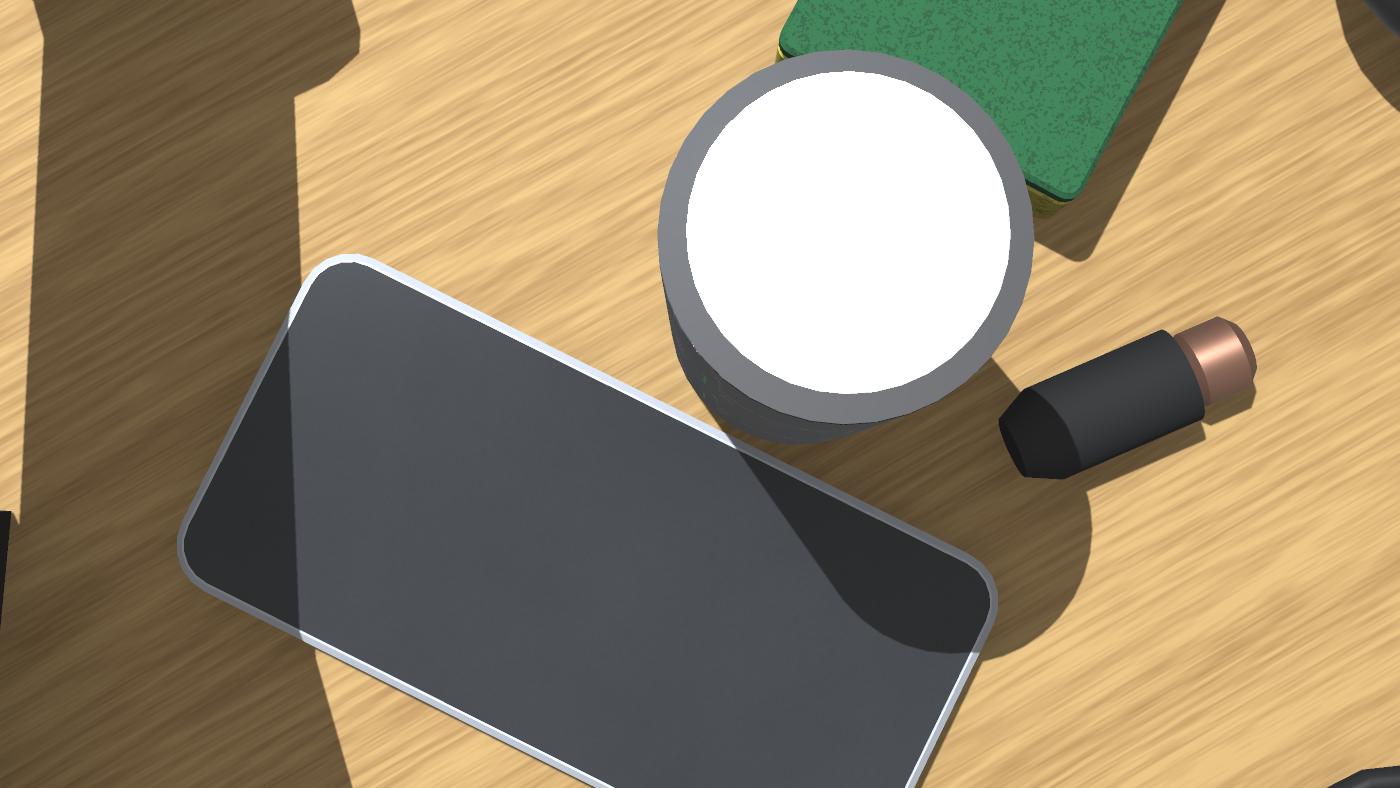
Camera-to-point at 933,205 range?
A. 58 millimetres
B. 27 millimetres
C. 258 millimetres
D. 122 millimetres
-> C. 258 millimetres
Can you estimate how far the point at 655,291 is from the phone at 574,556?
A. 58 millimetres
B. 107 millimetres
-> A. 58 millimetres
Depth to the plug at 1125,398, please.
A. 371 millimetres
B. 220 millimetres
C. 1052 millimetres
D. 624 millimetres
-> A. 371 millimetres
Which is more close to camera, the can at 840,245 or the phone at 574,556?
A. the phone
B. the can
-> B. the can
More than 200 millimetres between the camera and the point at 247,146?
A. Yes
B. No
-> A. Yes
